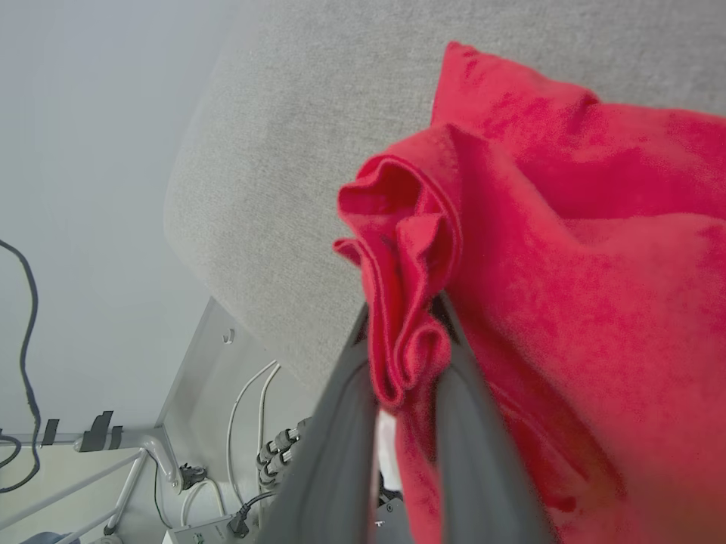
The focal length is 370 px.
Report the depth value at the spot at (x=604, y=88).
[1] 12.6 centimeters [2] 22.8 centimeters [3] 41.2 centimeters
[1] 12.6 centimeters
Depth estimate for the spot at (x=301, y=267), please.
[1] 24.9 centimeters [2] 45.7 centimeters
[1] 24.9 centimeters
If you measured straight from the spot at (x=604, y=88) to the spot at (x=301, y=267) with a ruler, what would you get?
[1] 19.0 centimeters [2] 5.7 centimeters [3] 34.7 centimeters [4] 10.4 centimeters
[1] 19.0 centimeters
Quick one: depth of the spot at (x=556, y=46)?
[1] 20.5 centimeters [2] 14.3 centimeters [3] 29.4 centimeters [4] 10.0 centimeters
[2] 14.3 centimeters
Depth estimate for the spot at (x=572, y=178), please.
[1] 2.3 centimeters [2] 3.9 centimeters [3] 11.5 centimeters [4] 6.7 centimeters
[3] 11.5 centimeters
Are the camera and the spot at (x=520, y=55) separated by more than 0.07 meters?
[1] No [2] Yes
[2] Yes
